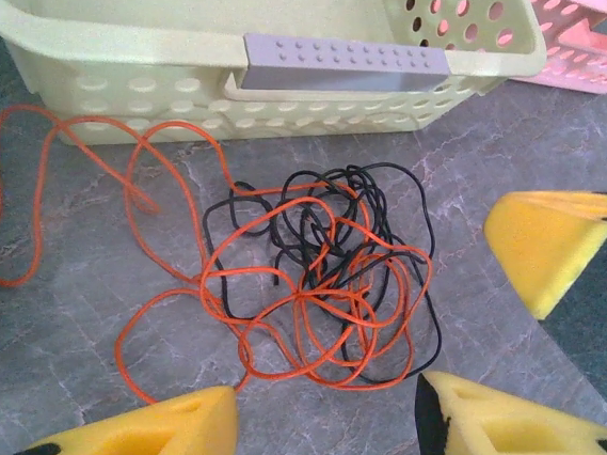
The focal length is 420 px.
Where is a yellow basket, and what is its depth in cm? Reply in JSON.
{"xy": [141, 53], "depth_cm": 10.9}
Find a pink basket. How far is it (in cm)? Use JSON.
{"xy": [589, 61], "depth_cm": 28.9}
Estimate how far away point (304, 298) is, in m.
0.195
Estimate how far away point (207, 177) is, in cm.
19.4
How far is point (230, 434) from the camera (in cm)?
9.0
